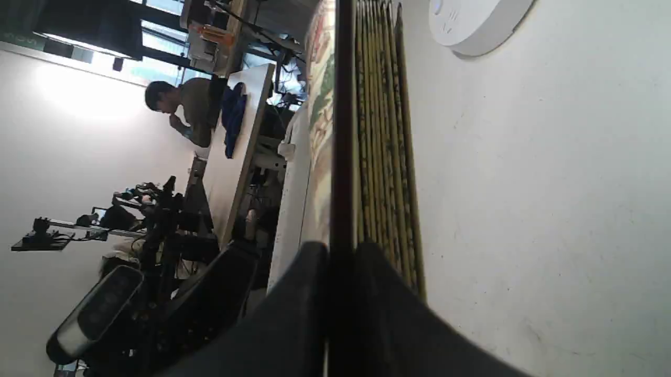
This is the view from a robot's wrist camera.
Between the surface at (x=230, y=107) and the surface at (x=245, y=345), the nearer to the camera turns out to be the surface at (x=245, y=345).
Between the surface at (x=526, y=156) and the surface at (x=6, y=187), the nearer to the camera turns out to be the surface at (x=526, y=156).
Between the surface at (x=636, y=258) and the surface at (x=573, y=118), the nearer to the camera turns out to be the surface at (x=636, y=258).
